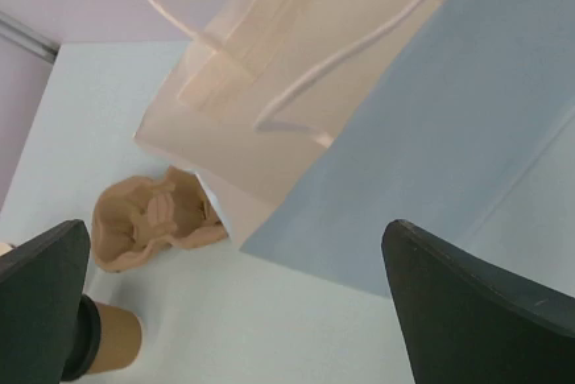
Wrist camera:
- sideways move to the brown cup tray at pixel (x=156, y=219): 3.5in left
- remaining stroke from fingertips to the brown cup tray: 9.3in
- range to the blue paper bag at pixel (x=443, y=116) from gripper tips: 6.8in
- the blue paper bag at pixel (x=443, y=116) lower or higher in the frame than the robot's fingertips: higher
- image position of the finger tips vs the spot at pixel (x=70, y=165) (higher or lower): lower
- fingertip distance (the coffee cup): 17.7in
